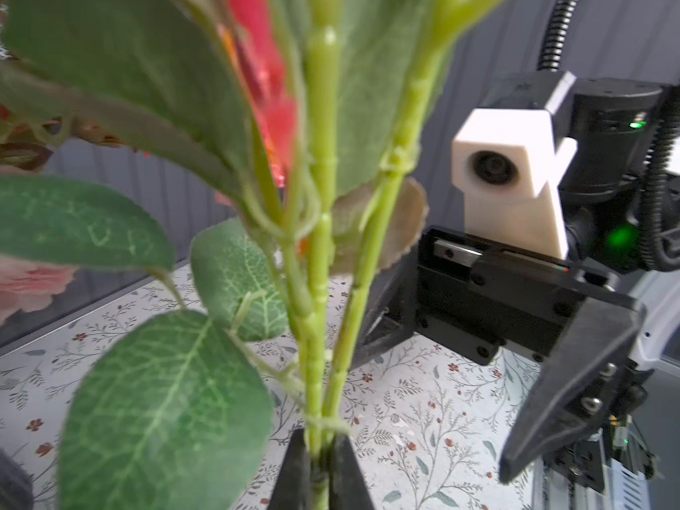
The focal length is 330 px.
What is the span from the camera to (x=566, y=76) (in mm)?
156

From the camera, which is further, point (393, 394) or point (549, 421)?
point (393, 394)

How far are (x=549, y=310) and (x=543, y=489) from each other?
0.413 metres

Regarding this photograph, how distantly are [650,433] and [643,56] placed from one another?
584 mm

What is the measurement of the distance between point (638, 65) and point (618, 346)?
696 millimetres

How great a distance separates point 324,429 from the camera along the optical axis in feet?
0.266

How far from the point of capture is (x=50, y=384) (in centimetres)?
44.2

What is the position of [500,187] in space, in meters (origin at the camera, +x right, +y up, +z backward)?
(0.073, 0.029, -0.159)

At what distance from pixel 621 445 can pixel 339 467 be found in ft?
2.155

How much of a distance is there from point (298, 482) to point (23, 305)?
172 millimetres

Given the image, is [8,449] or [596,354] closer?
[596,354]

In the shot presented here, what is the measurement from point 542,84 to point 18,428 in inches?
24.08

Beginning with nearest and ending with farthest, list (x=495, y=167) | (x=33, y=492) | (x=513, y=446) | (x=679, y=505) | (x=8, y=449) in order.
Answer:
(x=513, y=446), (x=495, y=167), (x=33, y=492), (x=8, y=449), (x=679, y=505)

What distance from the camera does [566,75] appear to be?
15.7cm

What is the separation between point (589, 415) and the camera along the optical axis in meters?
0.147

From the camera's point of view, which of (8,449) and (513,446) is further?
(8,449)

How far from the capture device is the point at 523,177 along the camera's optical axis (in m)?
0.148

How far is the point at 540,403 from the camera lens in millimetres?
131

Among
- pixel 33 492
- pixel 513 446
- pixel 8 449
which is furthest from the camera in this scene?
pixel 8 449

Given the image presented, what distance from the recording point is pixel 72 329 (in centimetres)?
52.7

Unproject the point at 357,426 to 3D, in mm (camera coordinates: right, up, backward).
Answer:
(24, -230, -479)

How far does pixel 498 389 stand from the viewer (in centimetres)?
58.1

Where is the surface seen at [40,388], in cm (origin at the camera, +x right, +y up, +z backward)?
(-41.8, -17.5, -43.4)
